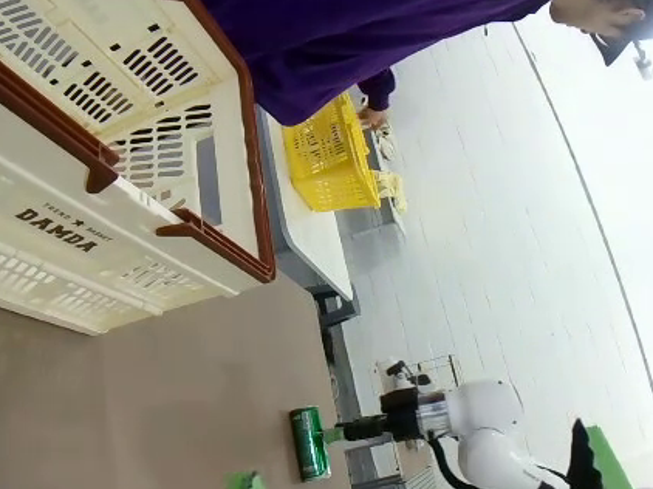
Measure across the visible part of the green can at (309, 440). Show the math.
True span ≈ 12.8 cm
Endpoints: (304, 409), (316, 479)
Apparent span = √((316 - 304)² + (479 - 409)²) = 71 px
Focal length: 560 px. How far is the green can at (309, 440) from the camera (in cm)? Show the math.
Depth = focal length · true span / apparent span = 560 · 12.8 / 71 = 101.0 cm
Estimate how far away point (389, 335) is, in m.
4.642
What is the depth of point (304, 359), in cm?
114.8
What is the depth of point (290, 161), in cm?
144.4
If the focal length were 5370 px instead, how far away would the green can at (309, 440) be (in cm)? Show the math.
Depth = focal length · true span / apparent span = 5370 · 12.8 / 71 = 968.1 cm
